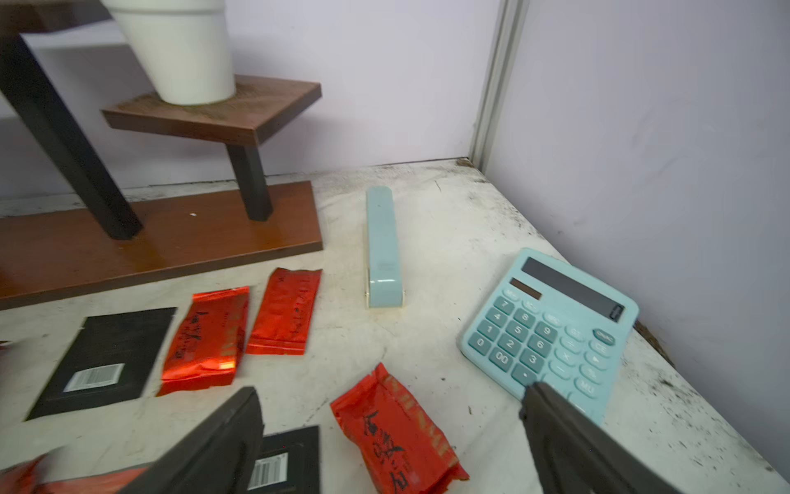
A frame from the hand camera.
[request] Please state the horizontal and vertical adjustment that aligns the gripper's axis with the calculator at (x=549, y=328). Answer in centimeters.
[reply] Right by 15.4cm, down by 10.3cm.
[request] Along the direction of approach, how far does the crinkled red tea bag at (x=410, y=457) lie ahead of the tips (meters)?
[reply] Approximately 0.046m.
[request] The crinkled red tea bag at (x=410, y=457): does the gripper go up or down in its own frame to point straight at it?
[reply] Down.
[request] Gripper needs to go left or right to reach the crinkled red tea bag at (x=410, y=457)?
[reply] Right.
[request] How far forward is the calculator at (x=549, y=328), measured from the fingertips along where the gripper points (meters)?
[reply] Approximately 0.145m.
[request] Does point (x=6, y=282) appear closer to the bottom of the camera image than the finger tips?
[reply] No.
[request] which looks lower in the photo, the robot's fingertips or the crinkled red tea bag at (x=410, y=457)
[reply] The crinkled red tea bag at (x=410, y=457).
